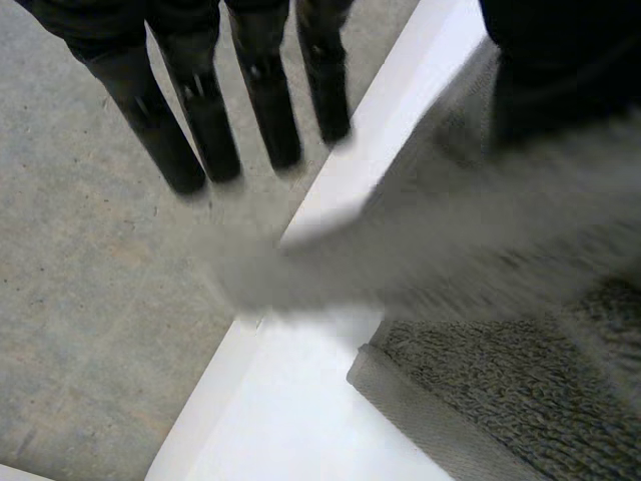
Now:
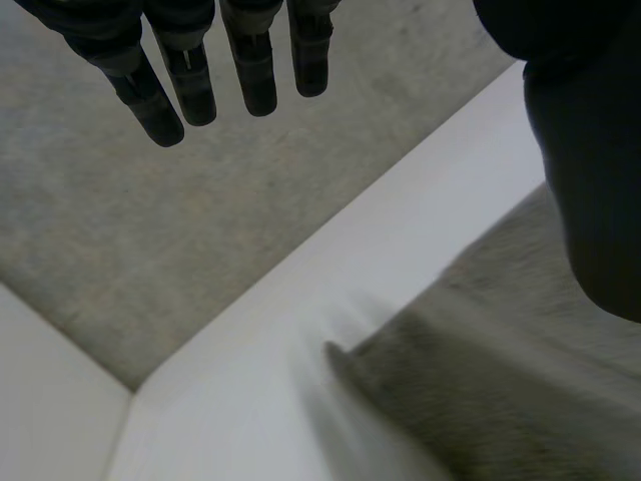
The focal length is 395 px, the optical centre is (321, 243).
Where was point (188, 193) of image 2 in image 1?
[117, 247]
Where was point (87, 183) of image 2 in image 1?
out of view
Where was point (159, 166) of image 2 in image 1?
[70, 228]
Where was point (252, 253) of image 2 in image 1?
[217, 288]
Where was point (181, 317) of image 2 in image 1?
[161, 391]
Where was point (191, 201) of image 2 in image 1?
[124, 255]
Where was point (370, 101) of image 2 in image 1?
[287, 75]
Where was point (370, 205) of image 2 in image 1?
[327, 186]
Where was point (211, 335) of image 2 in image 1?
[200, 400]
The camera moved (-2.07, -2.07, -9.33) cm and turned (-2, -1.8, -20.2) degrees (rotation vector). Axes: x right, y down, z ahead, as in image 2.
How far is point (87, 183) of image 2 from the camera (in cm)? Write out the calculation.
In image 1: out of view, so can't triangulate
Depth by eye: about 52.0 cm
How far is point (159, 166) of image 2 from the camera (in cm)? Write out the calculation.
In image 1: (70, 228)
Lens distortion: small
With the camera's turn undone = (70, 228) rotated by (2, 1.8, 20.2) degrees = (108, 132)
Shift in x = 108 - 159 = -51 px
Pixels from centre = 108 - 321 = -213 px
Depth = (focal length * move right - pixels from centre * move ahead) / shift = (395 * (-2.07) - (-213) * (-9.33)) / (-51) = (-817.65 - 1987.29) / (-51) = -2804.94 / (-51) = 55.0 cm
